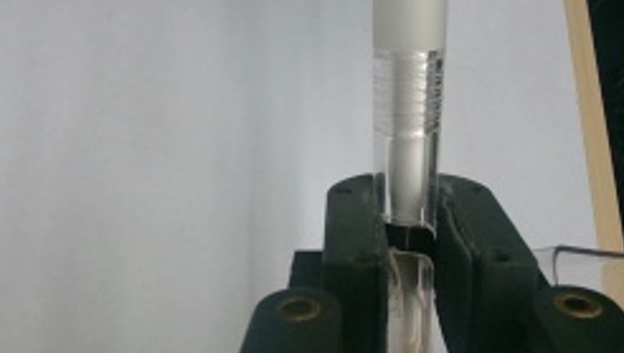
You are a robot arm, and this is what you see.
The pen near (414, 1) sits 8.2 cm from the camera.
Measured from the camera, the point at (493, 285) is 7.3 cm away.
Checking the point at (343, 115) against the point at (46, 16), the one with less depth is the point at (46, 16).
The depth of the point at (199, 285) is 19.5 cm.
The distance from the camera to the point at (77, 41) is 18.9 cm.
